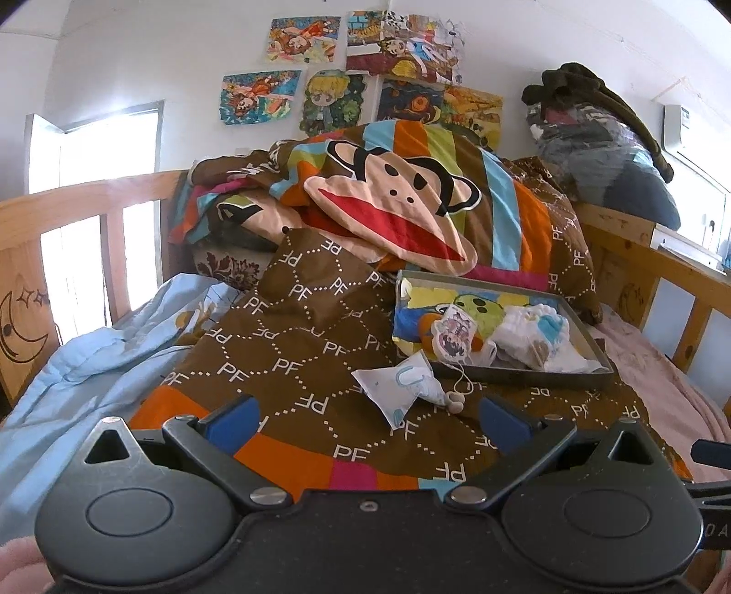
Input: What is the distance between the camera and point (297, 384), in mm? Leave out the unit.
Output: 383
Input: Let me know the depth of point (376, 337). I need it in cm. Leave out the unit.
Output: 51.0
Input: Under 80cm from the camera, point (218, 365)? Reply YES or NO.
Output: YES.
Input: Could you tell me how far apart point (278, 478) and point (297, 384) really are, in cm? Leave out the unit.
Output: 13.4
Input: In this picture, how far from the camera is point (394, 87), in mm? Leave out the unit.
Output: 1285
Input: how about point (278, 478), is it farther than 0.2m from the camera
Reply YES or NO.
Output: YES.
